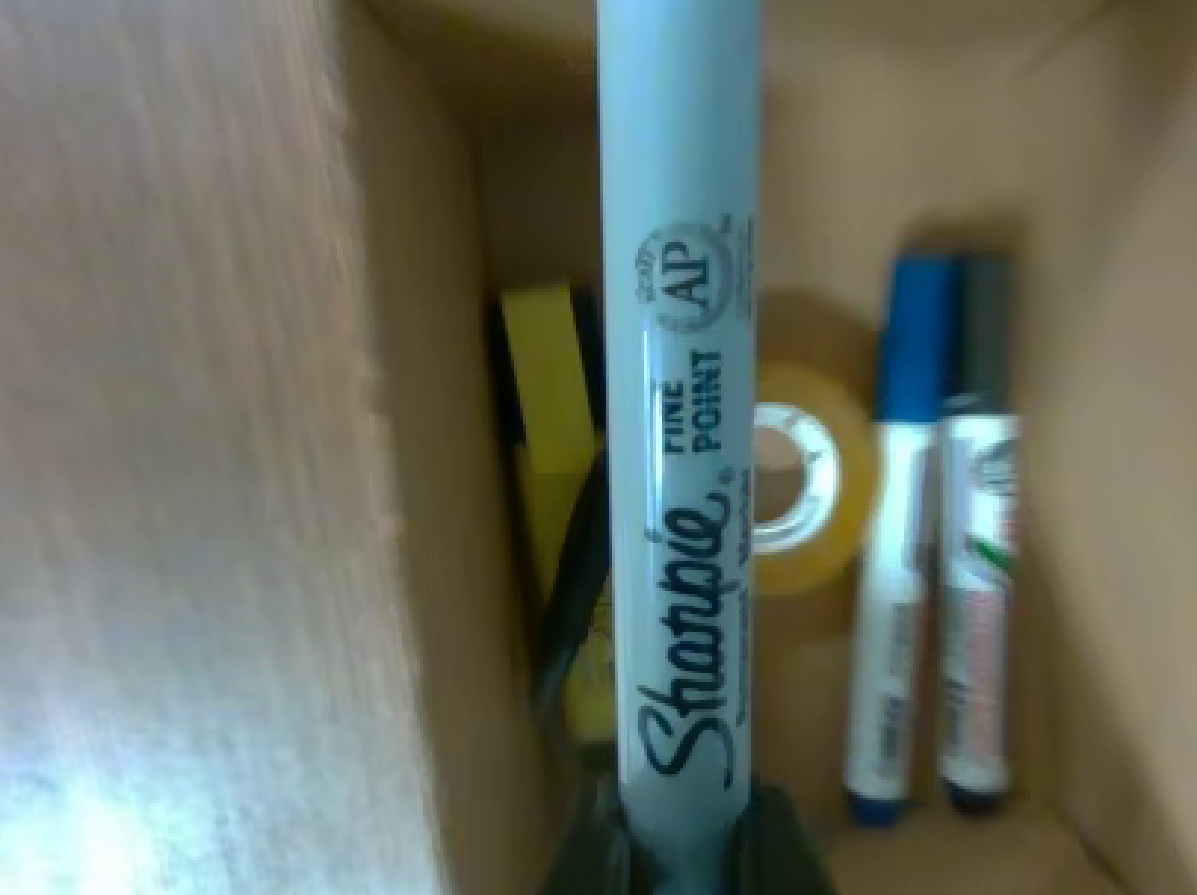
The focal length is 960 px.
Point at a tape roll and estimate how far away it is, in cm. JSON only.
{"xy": [808, 542], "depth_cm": 22.6}
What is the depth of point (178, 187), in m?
0.225
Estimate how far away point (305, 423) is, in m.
0.234
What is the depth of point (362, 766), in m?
0.248
